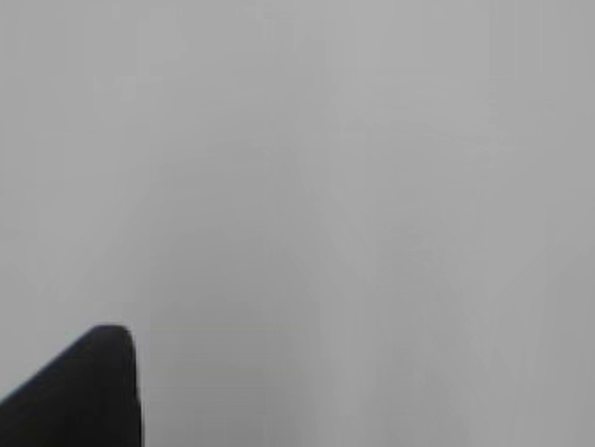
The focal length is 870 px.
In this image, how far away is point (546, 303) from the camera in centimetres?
35.2

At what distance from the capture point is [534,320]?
34.8 cm

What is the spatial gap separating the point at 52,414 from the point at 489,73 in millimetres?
353

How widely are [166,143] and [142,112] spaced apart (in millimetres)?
23

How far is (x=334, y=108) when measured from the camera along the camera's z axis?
41.1cm

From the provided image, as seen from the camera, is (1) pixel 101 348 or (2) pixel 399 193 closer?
(1) pixel 101 348

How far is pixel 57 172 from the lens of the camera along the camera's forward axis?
1.319ft

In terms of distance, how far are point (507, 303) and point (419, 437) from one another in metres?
0.07

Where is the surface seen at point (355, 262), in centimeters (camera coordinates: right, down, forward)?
(2.5, 1.6, 36.8)

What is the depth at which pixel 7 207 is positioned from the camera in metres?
0.39

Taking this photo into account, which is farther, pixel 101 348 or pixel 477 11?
pixel 477 11

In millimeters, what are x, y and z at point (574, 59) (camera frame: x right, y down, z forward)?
(138, -81, 418)

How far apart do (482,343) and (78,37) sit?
0.25m

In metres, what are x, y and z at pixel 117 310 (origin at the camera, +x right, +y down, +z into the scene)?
(-0.072, 0.034, 0.365)

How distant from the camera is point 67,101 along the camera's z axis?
1.389 feet

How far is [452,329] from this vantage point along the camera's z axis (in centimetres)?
34.9

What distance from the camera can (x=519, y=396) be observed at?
0.33 m

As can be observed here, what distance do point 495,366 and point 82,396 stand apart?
0.847 ft

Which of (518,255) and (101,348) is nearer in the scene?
(101,348)

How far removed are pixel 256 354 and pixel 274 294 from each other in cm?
2.6

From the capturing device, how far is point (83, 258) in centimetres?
37.7
